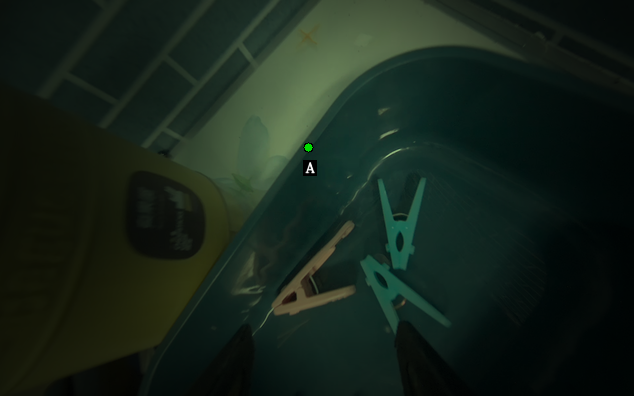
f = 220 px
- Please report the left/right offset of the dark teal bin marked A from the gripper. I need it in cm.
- left: 0.7 cm
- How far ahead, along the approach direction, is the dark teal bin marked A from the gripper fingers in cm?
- 5.1 cm
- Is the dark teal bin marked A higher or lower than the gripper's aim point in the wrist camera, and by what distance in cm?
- up: 6.2 cm
